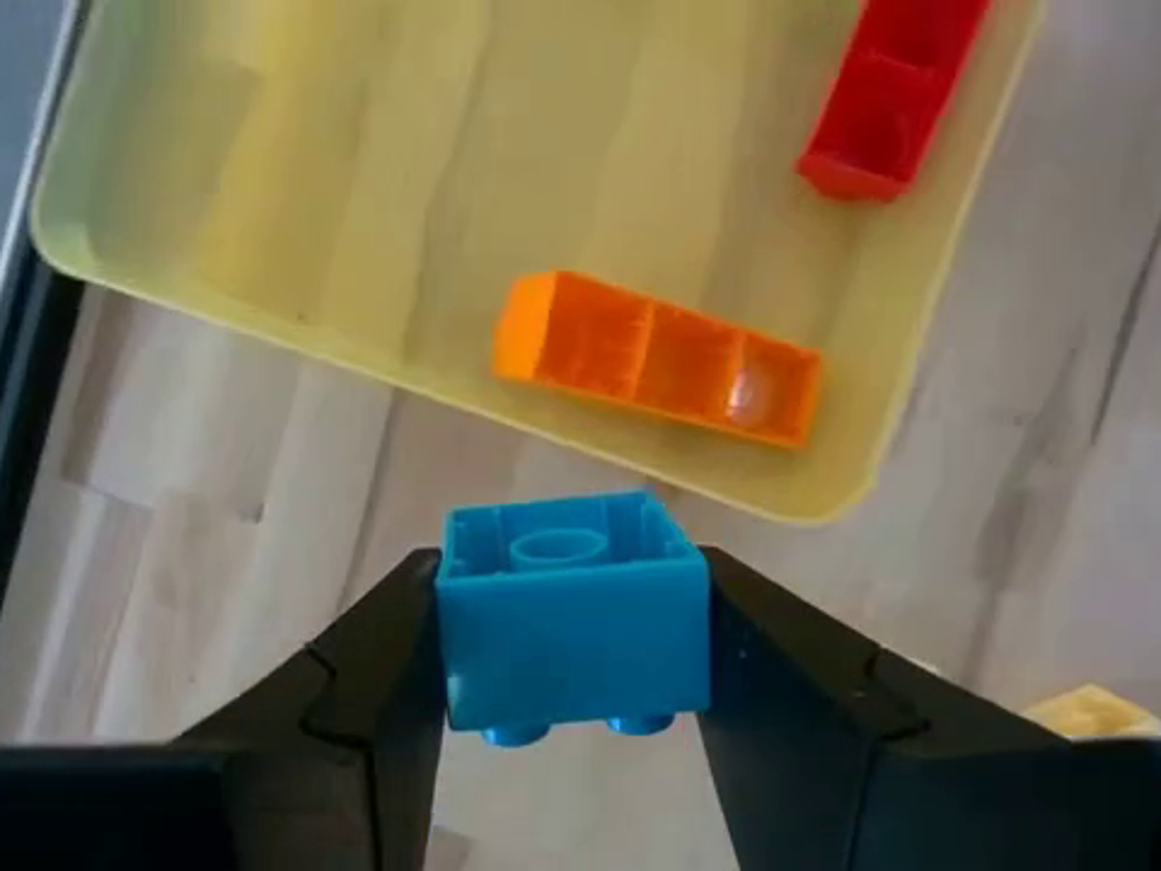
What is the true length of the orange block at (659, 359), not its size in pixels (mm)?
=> Maybe 99mm.
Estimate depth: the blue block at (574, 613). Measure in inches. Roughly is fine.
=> I'd say 3in.
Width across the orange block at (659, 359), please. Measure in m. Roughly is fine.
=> Roughly 0.03m.
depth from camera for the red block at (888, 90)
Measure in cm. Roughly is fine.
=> That's 22cm.
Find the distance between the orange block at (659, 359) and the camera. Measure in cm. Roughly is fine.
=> Looks like 23cm.
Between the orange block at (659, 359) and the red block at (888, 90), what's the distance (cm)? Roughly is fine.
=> Close to 10cm.
